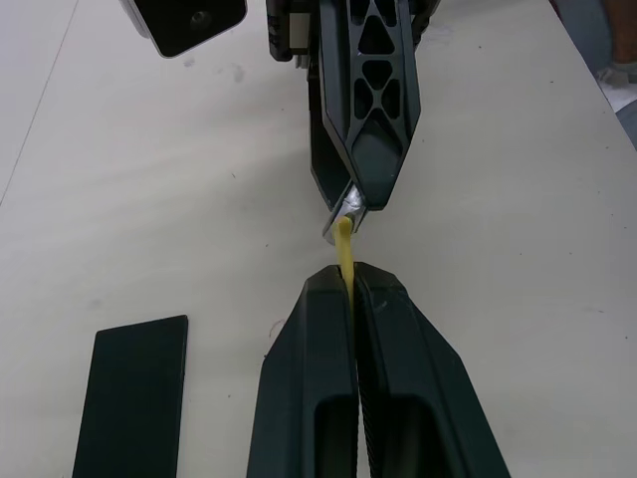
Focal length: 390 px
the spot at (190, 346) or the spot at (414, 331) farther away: The spot at (190, 346)
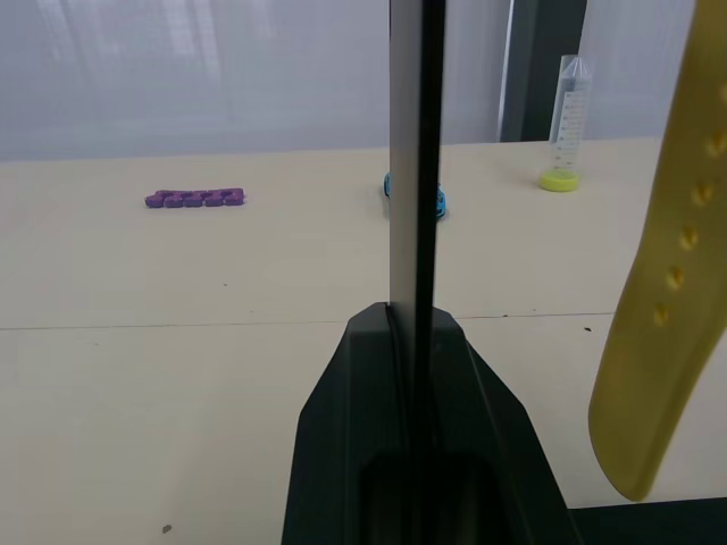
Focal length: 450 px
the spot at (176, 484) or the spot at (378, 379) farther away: The spot at (176, 484)
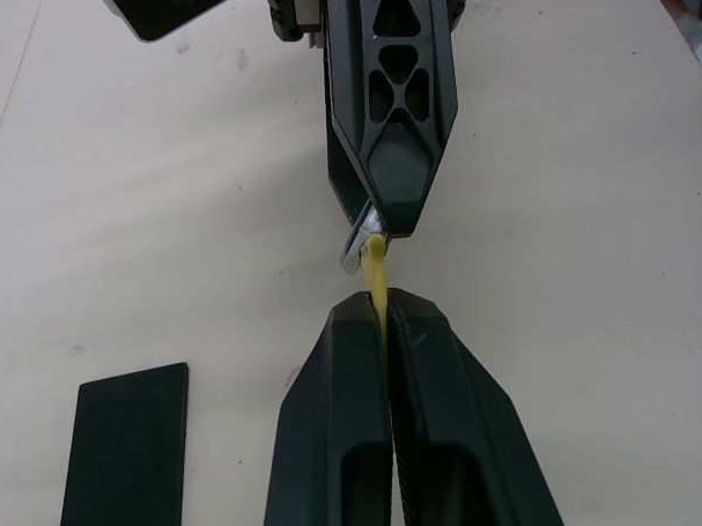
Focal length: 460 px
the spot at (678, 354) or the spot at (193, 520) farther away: The spot at (193, 520)
